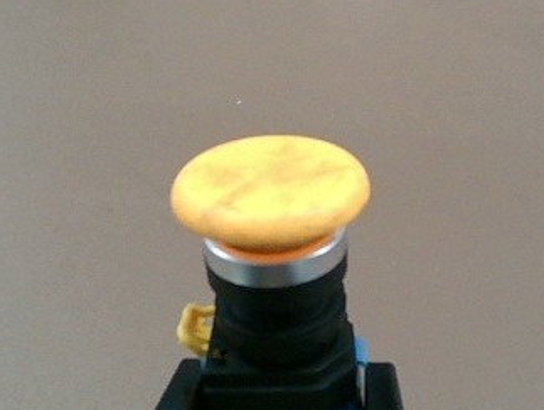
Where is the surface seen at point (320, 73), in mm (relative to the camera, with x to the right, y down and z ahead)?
(30, -80, 394)

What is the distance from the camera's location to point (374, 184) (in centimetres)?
30.0

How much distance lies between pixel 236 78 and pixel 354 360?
278 millimetres

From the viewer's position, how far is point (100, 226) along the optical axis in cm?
28.7

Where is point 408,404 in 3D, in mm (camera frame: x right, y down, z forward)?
(43, 63, 205)

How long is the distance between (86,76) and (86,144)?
8.3 centimetres

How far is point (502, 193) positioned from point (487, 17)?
0.704 feet

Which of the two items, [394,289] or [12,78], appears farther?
[12,78]

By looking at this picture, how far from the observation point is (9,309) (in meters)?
0.251

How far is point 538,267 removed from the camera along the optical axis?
248 millimetres

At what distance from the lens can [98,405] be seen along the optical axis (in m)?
0.213

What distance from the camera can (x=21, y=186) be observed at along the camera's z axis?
31.6 cm

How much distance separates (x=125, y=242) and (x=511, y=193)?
17.0cm

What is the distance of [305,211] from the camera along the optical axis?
0.124 meters

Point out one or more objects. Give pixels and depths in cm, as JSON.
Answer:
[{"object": "orange cap", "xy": [272, 188], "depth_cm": 13.0}]

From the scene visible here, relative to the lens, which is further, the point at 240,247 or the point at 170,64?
the point at 170,64

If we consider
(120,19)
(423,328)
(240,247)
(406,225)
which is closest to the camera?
(240,247)

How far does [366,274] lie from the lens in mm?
253
